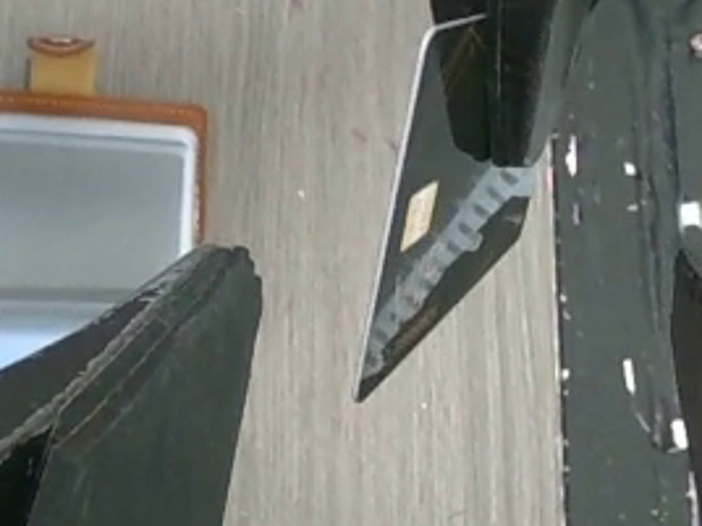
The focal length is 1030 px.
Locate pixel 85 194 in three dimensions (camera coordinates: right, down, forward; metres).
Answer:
(-0.090, -0.024, 0.366)

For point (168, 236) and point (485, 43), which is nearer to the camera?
point (485, 43)

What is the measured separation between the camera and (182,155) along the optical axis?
37.8cm

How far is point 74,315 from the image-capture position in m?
0.36

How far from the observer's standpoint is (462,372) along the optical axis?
405 mm

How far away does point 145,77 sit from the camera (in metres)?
0.39

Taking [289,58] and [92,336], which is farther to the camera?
[289,58]

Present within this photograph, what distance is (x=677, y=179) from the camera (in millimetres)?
443

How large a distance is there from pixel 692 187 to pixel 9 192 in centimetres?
27.8

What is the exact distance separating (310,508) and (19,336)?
0.12m

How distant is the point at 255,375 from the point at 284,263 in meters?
0.04

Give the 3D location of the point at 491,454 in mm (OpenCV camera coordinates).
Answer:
(55, 73, 403)

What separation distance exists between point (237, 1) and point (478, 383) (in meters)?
0.18

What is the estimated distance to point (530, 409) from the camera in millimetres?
410

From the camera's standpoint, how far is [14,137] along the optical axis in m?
0.36

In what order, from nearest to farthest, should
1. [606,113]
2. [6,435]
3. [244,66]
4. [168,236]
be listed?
[6,435] → [168,236] → [244,66] → [606,113]

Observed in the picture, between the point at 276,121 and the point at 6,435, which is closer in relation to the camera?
the point at 6,435

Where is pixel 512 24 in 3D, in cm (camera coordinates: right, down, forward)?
(2.3, -3.4, 14.5)

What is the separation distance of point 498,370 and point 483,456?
0.03 metres

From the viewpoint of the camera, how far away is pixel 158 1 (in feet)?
1.29

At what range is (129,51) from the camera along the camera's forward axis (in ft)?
1.27

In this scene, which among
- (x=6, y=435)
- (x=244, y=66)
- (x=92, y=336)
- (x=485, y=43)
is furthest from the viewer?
(x=244, y=66)

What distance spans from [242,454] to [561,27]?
0.26 meters
